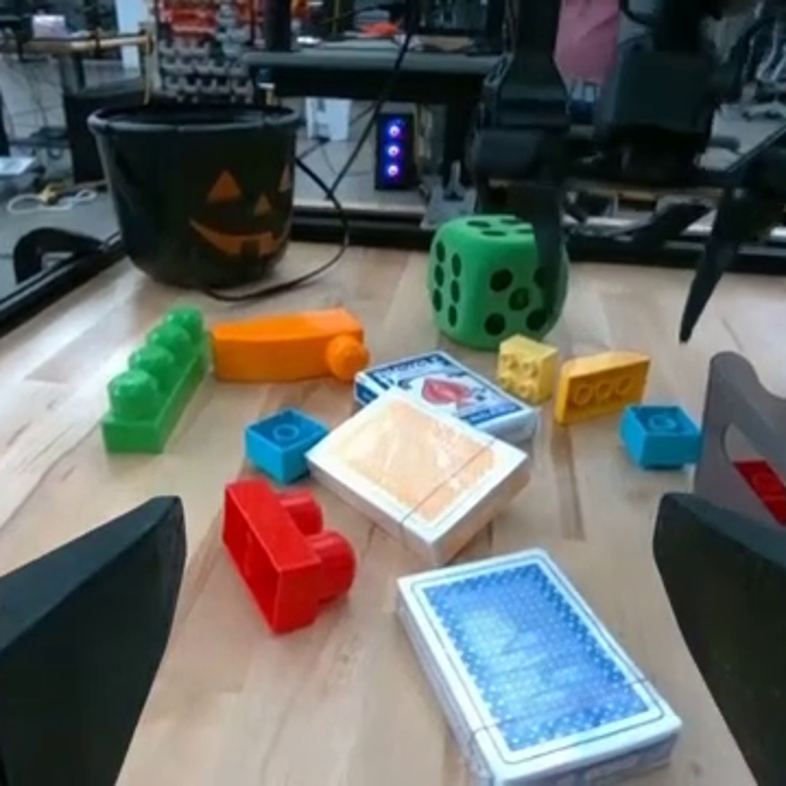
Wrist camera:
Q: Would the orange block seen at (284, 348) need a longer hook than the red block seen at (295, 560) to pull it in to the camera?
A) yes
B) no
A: A) yes
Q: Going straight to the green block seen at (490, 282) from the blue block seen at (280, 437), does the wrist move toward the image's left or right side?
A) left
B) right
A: B) right
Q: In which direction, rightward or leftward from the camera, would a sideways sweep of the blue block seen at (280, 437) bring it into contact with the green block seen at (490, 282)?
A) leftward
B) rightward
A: B) rightward
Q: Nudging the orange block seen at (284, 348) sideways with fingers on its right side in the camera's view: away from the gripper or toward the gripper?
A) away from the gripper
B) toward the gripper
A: A) away from the gripper
